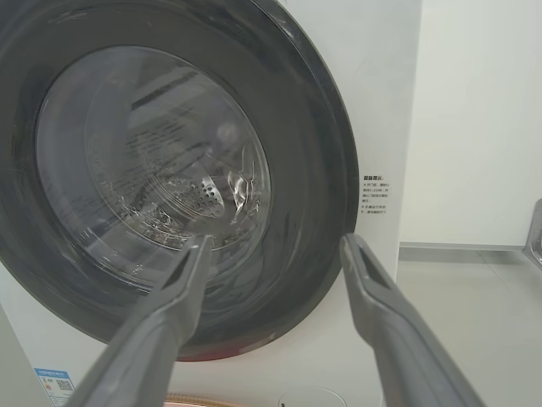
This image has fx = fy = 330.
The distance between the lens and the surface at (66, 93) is 40.4 cm.
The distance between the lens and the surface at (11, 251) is 45.4 cm.
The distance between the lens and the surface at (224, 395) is 52.3 cm.
